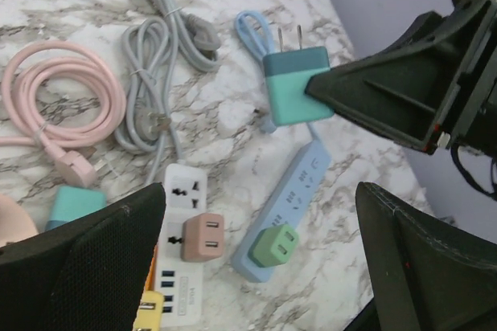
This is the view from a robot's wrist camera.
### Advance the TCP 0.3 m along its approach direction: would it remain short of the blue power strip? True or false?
False

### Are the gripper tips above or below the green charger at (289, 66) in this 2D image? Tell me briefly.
The gripper tips appear below the green charger at (289, 66) in the 2D image.

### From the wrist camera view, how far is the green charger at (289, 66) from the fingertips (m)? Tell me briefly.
Distance is 0.095 m.

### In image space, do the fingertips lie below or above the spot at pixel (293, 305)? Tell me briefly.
In the picture, the fingertips are above the spot at pixel (293, 305).

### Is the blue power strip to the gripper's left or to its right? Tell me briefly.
Hmm, right.

